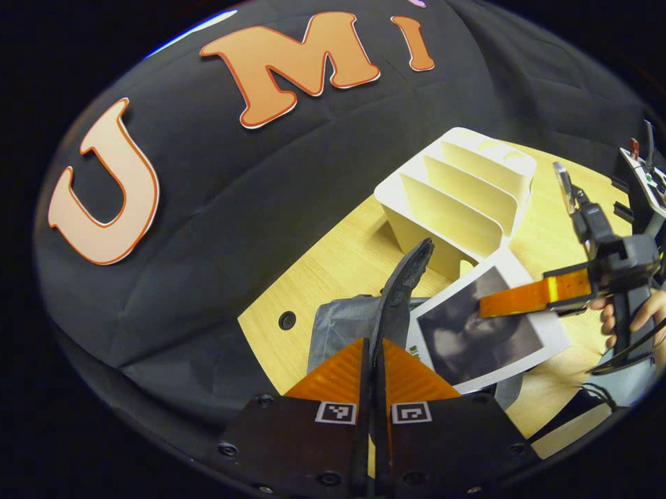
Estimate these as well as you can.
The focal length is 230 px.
- lens-to-wooden table seen at <341, 260> distance (inches): 22.9
- the grey schoolbag seen at <341, 322> depth (from camera) (inches): 16.9
- d_depth(pixel <312, 226>, pixel <332, 111>) (inches): 7.5
- camera range to pixel <227, 281> (inches): 20.1
- range to pixel <342, 249> (inches): 23.7
- pixel <551, 217> range from camera (inches): 13.7
